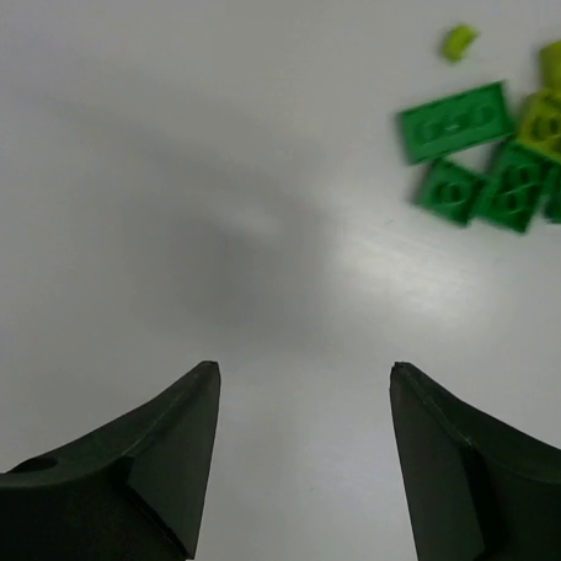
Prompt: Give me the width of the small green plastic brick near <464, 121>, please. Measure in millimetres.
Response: It's about 31 millimetres across.

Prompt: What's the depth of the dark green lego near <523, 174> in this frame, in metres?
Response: Approximately 0.284 metres.

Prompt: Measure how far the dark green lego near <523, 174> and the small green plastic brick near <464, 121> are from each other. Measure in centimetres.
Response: Around 4.7 centimetres.

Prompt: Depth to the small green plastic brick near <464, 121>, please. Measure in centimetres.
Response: That's 28.5 centimetres.

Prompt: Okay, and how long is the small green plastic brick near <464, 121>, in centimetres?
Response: My estimate is 6.4 centimetres.

